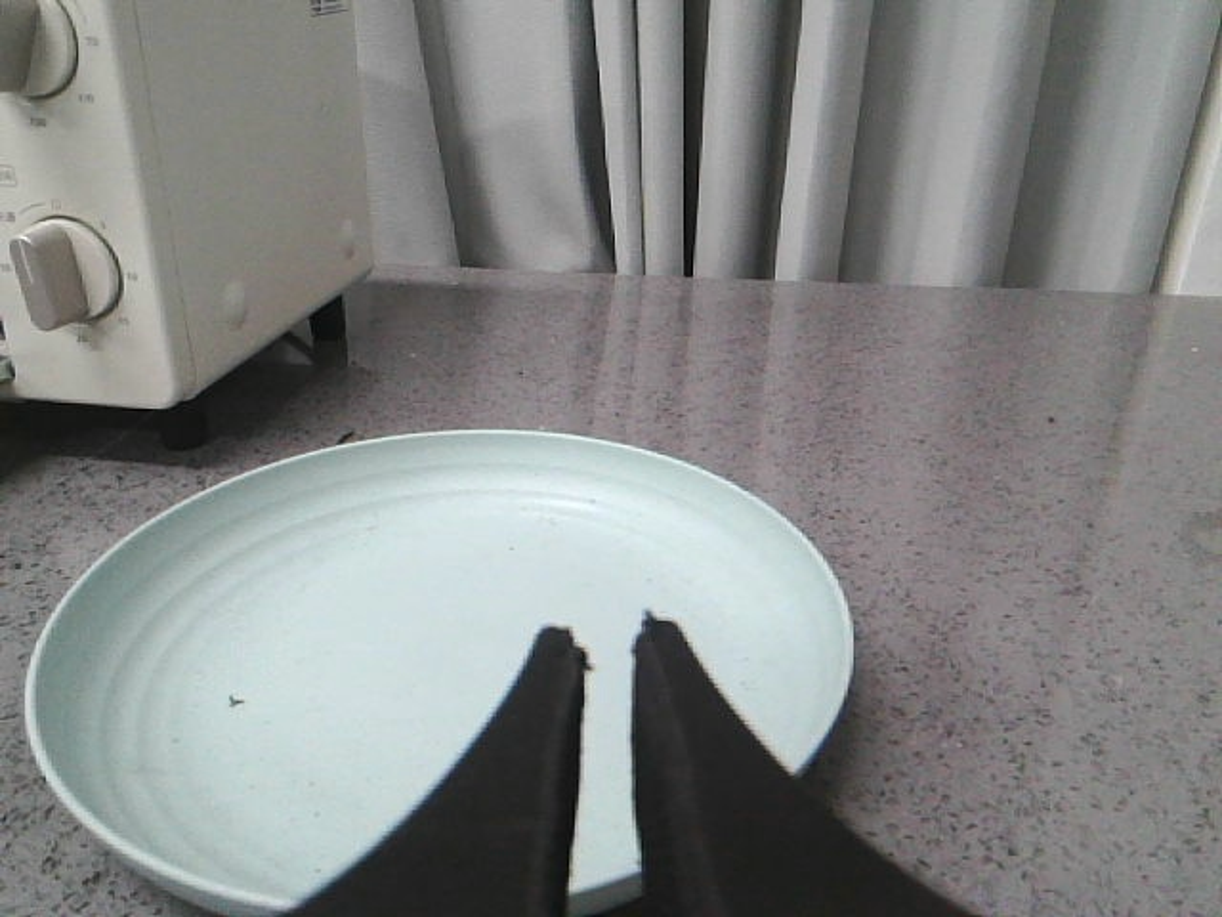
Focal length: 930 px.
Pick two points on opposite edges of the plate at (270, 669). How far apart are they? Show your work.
Physical size ≈ 18.5 cm
Edge pixels: (29, 675), (848, 670)
Size in the image = sqrt((848 - 29)^2 + (675 - 670)^2) = 819 px
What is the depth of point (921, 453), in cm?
39.5
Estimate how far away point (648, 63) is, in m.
0.610
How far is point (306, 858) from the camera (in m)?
0.196
